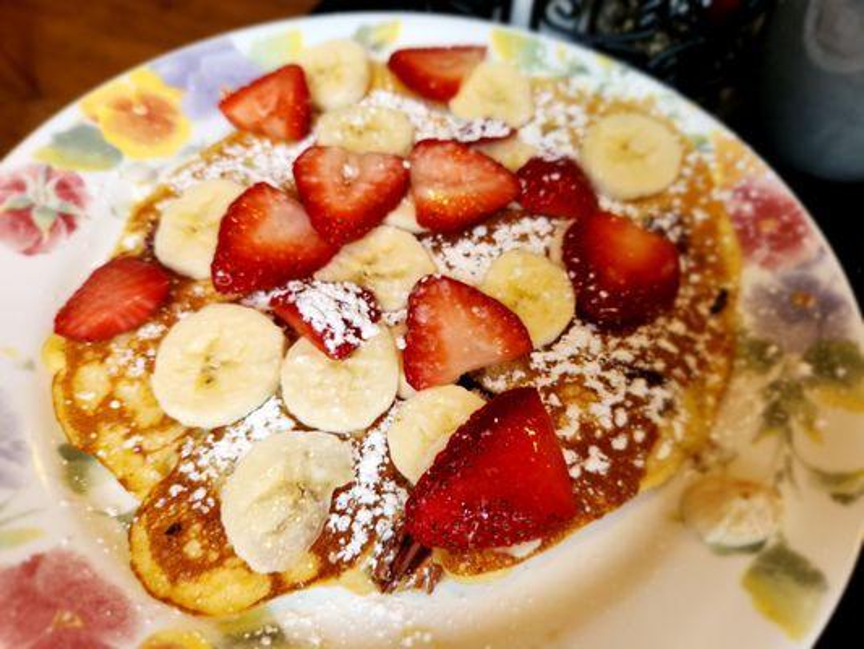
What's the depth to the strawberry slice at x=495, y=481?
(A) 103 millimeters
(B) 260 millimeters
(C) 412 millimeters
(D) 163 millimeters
B
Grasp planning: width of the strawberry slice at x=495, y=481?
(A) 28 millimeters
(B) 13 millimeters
A
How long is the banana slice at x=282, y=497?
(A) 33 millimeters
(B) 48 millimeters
A
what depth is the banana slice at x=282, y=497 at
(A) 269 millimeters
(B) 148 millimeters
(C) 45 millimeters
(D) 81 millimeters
A
